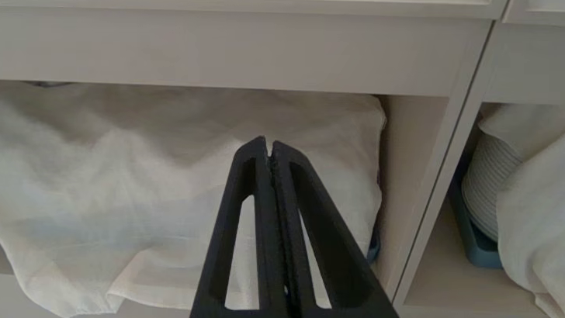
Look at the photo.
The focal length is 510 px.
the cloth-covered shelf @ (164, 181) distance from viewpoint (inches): 30.2
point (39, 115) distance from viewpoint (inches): 31.8
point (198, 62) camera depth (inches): 20.8
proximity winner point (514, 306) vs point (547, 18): point (547, 18)
